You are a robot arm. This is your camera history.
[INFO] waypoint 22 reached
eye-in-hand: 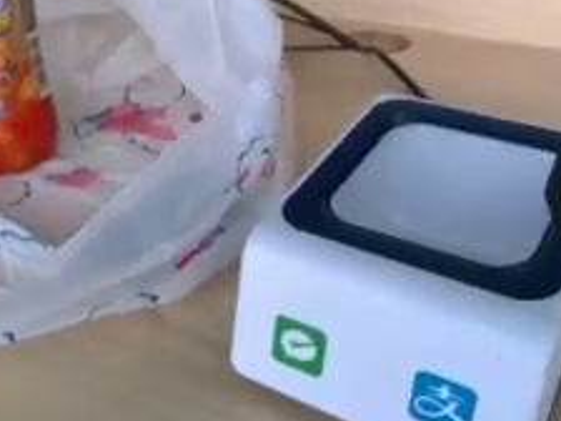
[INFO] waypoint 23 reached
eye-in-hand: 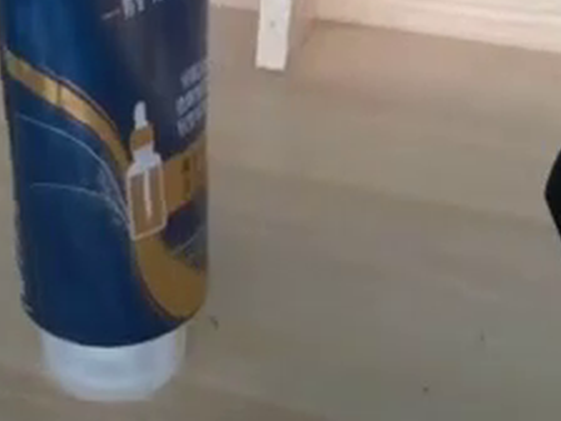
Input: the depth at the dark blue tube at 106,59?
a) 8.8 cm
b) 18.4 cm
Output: b) 18.4 cm
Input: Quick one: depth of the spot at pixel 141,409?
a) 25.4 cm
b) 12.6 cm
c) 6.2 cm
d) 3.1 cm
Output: a) 25.4 cm
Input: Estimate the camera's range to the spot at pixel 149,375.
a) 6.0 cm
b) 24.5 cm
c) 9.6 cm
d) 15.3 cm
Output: b) 24.5 cm
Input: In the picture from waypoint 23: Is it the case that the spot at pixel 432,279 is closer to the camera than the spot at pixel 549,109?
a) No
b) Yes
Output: b) Yes
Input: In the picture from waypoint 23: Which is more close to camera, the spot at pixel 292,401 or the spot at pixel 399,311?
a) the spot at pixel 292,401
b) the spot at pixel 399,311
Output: a) the spot at pixel 292,401
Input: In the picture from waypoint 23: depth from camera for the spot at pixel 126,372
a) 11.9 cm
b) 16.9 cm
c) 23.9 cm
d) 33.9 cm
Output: c) 23.9 cm
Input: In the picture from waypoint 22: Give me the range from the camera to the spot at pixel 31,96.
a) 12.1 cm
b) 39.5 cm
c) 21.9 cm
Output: b) 39.5 cm
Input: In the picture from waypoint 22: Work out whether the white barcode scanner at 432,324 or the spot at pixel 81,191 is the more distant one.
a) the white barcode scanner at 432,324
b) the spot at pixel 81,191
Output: b) the spot at pixel 81,191
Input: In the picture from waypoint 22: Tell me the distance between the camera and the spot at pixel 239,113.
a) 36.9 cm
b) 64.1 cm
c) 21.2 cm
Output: a) 36.9 cm
